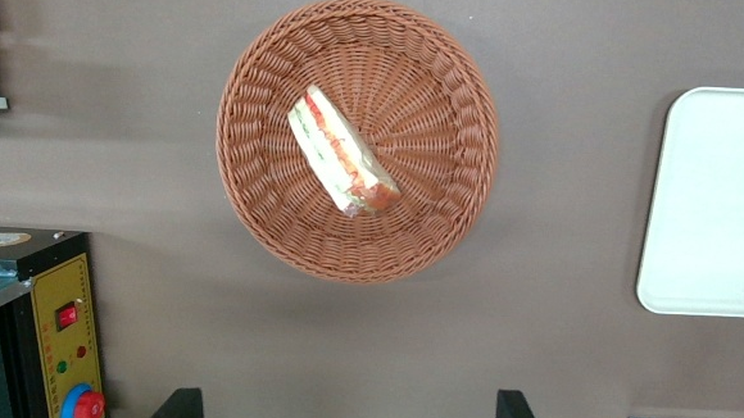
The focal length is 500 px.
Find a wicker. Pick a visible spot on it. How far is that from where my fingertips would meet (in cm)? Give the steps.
Where the fingertips would meet: at (354, 396), depth ≈ 16.3 cm
Wicker: at (391, 69), depth ≈ 53.5 cm
Ahead = object depth - fingertip depth = 53.5 - 16.3 = 37.2 cm
Right of the fingertips ≈ 1.3 cm
Down from the fingertips ≈ -23.3 cm
Total distance = √(ahead² + right² + down²) = √(37.2² + 1.3² + (-23.3)²) = 43.9 cm
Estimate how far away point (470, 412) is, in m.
0.656
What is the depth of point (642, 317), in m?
0.615
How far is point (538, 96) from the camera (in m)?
0.549
